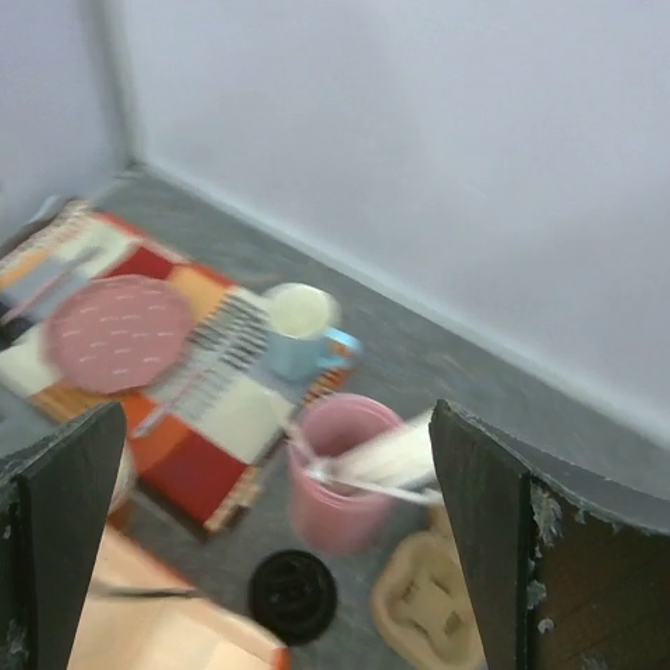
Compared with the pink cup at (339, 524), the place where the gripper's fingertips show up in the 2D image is higher.
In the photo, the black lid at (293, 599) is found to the right of the gripper.
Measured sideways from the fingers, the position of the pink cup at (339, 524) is 5.4 cm to the right.
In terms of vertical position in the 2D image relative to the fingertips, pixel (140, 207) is further up.
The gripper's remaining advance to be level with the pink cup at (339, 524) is 11.2 cm.
